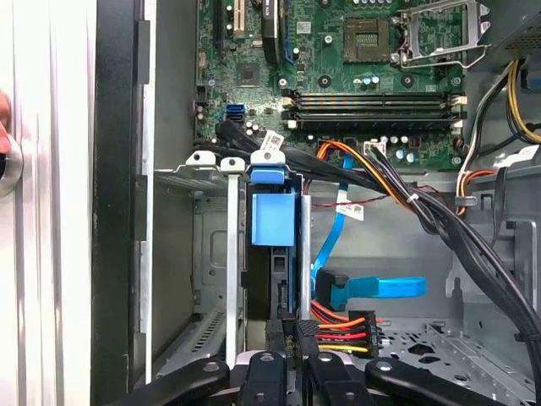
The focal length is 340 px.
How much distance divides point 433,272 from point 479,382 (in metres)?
0.118

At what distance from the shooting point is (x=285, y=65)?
1.019 ft

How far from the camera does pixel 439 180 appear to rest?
30.8 centimetres

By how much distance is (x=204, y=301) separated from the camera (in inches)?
12.77

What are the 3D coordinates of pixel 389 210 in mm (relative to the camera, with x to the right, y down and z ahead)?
(115, 3, 320)

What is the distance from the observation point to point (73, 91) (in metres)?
0.341

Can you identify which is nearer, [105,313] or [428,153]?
[105,313]

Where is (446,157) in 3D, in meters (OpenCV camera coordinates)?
(0.161, -0.044, 0.300)

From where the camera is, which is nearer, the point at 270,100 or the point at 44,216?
the point at 270,100

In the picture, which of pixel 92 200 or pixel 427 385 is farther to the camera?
pixel 92 200

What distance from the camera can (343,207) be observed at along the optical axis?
0.258 meters

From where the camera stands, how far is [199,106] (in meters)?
0.309

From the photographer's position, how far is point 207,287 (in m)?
0.324

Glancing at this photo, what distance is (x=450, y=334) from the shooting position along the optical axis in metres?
0.302

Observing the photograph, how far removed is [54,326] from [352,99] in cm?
36.9

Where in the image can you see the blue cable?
[385,287]

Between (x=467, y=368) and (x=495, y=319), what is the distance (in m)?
0.057

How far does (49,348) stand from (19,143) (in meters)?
0.214
